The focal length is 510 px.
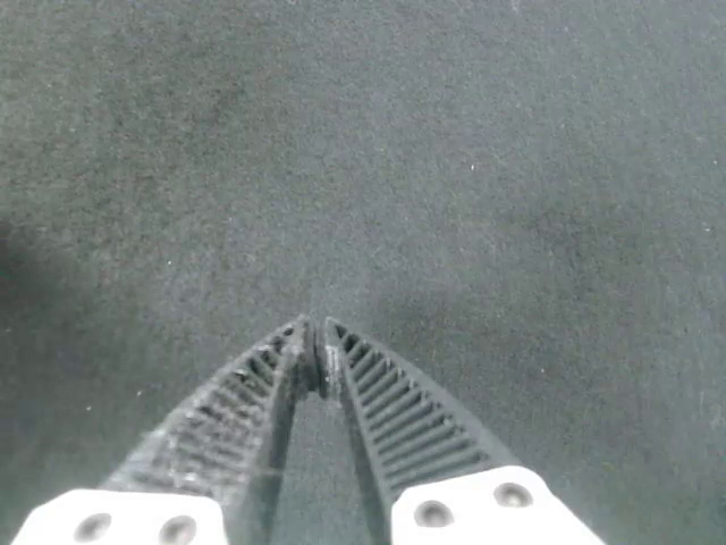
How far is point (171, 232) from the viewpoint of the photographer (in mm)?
178

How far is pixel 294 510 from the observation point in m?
0.158

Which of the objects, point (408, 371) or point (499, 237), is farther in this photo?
point (499, 237)

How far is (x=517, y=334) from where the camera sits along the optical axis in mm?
184

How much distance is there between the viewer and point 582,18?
9.16 inches

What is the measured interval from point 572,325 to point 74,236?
176 mm

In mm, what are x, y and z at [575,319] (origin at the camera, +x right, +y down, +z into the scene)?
(80, 20, 189)

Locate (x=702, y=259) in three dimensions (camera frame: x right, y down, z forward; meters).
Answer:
(0.136, -0.002, 0.203)

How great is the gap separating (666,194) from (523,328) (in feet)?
0.286

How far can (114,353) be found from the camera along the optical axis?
0.164m

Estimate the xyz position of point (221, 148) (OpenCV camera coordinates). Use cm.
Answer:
(-5.0, -4.3, 19.0)

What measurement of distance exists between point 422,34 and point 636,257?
125 mm

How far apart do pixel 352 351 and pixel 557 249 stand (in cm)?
11.4

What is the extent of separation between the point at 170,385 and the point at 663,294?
18.0 centimetres

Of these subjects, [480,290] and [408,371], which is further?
[480,290]

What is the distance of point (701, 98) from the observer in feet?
0.749

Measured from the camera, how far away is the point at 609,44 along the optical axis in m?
0.230

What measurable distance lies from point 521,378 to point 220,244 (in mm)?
114

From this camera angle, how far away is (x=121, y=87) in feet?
0.630

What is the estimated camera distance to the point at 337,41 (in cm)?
21.0

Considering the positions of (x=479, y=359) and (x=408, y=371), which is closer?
(x=408, y=371)
